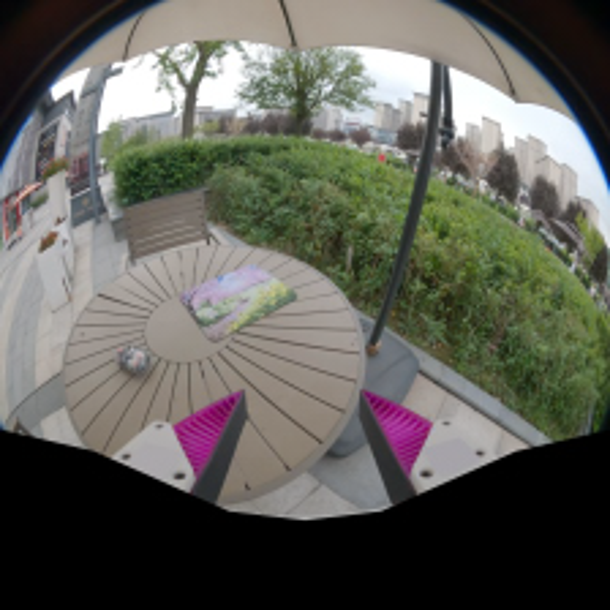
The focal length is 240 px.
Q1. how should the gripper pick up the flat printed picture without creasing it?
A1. gently, by one edge

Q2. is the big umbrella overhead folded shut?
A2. no, it's open

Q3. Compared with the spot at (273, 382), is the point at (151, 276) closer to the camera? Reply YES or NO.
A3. NO

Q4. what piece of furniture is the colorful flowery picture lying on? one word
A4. table

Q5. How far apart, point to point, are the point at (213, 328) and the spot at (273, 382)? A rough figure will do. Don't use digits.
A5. Twenty centimetres

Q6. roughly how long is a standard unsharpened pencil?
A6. a standard unsharpened pencil is about 19 cm long.

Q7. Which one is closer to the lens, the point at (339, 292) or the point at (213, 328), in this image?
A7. The point at (213, 328)

